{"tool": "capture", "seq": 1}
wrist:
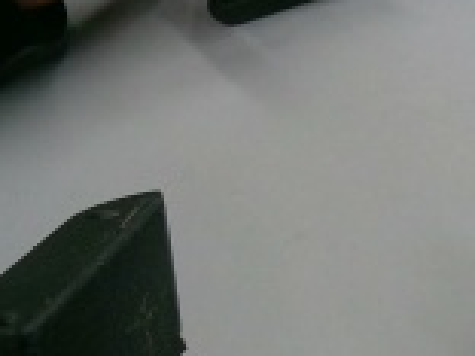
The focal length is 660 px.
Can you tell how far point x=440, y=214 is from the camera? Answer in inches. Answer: 7.6
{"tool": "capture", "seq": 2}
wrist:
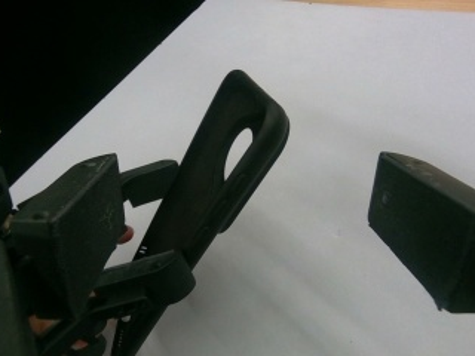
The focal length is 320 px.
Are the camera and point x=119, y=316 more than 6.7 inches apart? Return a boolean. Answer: False
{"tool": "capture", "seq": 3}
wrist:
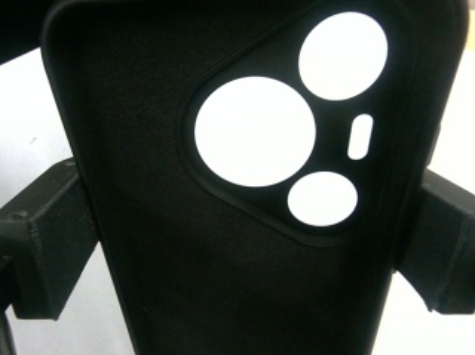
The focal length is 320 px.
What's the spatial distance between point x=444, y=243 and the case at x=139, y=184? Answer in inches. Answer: 2.4
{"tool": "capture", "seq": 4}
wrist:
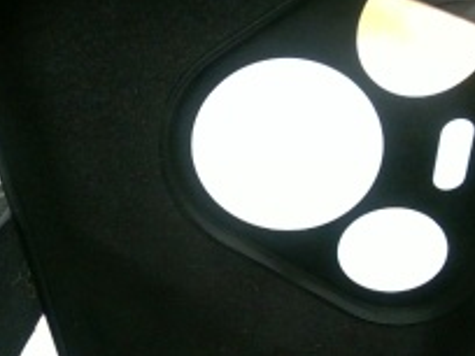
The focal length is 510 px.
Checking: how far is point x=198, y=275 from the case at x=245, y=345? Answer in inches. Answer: 0.6
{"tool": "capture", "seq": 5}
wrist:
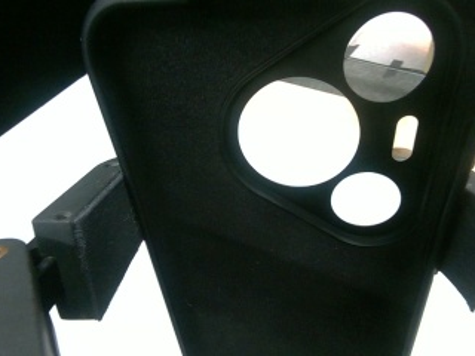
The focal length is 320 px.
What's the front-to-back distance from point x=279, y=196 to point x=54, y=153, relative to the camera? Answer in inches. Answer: 16.1
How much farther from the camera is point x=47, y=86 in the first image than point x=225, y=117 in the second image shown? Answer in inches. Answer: 7.0
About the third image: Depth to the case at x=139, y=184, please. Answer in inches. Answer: 2.6
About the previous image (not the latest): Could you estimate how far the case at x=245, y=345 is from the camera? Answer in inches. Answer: 3.1
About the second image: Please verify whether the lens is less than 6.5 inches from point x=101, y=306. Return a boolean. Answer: True
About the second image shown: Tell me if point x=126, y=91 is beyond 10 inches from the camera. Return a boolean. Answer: True
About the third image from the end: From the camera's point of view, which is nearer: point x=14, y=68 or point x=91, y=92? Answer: point x=91, y=92
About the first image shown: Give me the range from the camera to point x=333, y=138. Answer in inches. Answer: 9.4
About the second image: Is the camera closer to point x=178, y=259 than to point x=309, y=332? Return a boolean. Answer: True
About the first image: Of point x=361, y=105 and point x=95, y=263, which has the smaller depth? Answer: point x=95, y=263
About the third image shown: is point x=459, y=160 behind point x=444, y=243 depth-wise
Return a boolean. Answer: True
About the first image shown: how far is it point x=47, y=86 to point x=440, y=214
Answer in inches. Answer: 8.9
